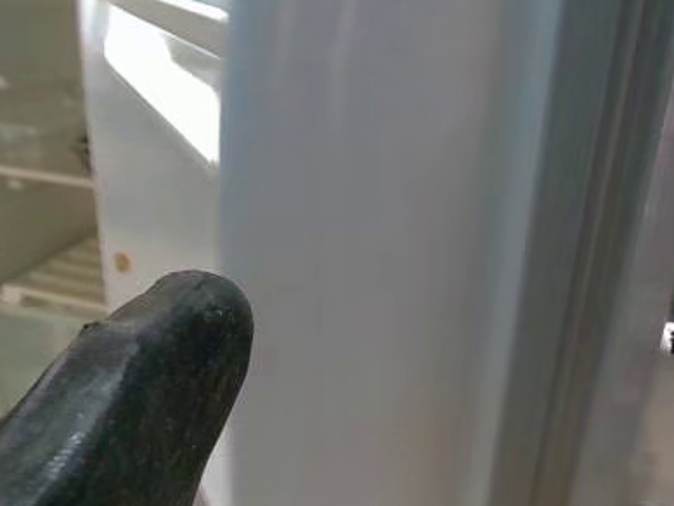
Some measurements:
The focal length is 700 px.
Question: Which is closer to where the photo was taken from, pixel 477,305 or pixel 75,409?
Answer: pixel 75,409

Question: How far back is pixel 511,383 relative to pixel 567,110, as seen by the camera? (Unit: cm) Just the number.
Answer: 3.0

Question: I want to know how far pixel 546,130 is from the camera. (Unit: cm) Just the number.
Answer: 15.8

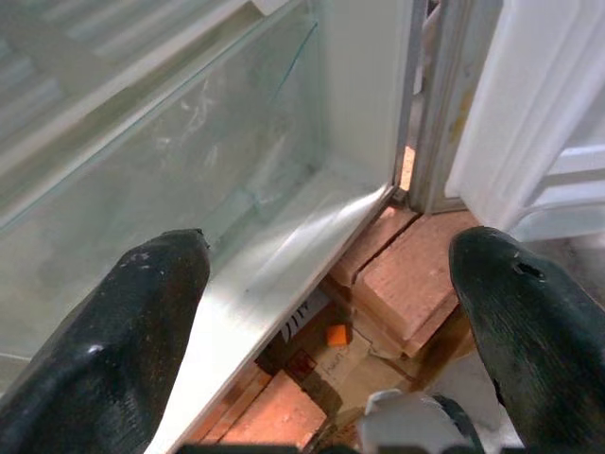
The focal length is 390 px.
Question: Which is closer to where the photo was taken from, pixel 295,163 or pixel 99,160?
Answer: pixel 99,160

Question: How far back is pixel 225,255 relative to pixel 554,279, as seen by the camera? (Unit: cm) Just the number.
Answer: 36.5

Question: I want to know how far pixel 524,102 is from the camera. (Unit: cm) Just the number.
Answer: 27.0

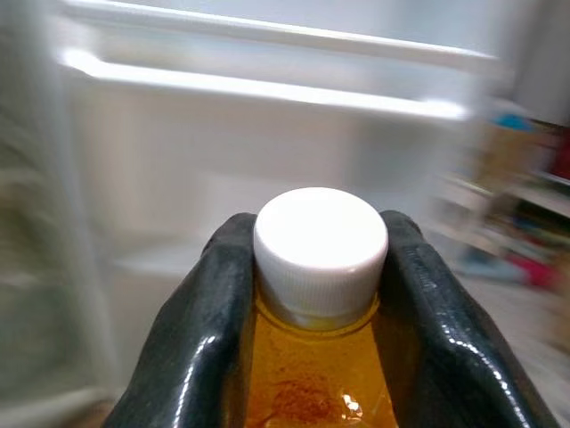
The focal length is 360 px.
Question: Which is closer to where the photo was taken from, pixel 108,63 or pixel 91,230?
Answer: pixel 108,63

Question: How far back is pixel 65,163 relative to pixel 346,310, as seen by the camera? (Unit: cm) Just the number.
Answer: 24.5

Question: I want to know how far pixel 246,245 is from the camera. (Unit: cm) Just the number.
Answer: 7.4

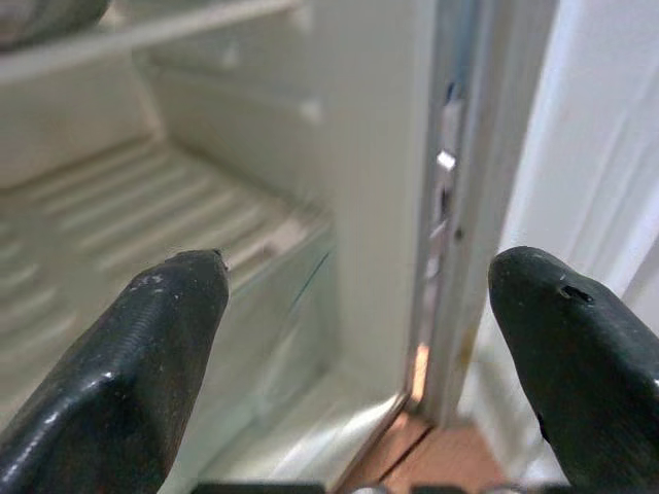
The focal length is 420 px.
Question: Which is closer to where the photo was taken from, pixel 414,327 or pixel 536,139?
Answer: pixel 536,139

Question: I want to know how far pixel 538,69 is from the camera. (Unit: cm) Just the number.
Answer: 21.7

